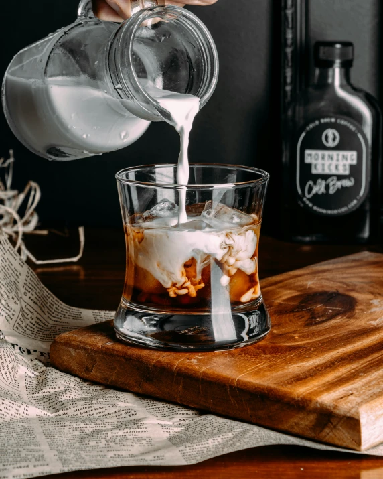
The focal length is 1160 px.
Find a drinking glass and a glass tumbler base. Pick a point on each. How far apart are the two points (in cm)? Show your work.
Drinking glass: pixel (192, 257), depth ≈ 61.0 cm
Glass tumbler base: pixel (192, 329), depth ≈ 61.4 cm
Offset across the image ≈ 3.8 cm
Depth offset = 61.4 − 61.0 = 0.4 cm
Total distance = √(offset across the image² + depth offset²) = √(3.8² + 0.4²) = 3.8 cm
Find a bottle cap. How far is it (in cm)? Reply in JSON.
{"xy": [333, 53], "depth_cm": 94.3}
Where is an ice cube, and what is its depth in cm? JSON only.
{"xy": [226, 214], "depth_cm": 61.3}
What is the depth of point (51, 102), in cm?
68.3
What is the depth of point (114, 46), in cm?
64.4
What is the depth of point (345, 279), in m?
0.765
